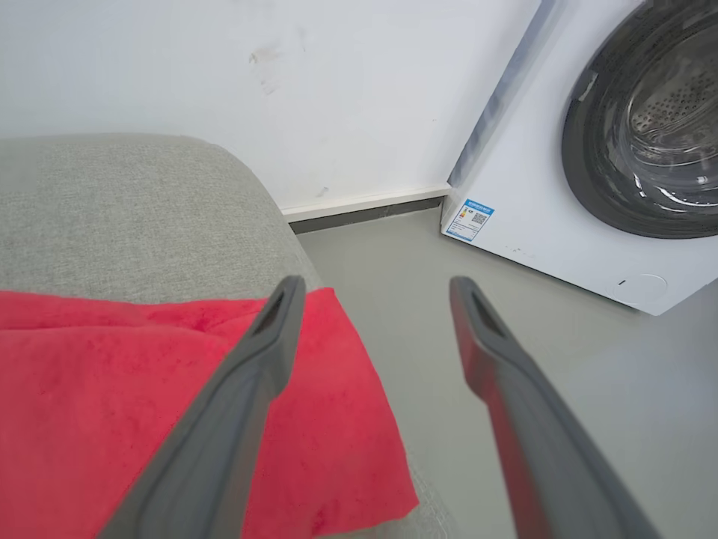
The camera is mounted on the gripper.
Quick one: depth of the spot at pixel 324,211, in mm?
822 millimeters
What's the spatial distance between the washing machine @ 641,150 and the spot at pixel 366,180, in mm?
570 millimeters
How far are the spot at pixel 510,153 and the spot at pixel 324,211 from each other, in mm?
416 millimeters
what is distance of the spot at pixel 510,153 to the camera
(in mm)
754 millimeters
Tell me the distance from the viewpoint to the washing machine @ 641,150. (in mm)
714 millimeters
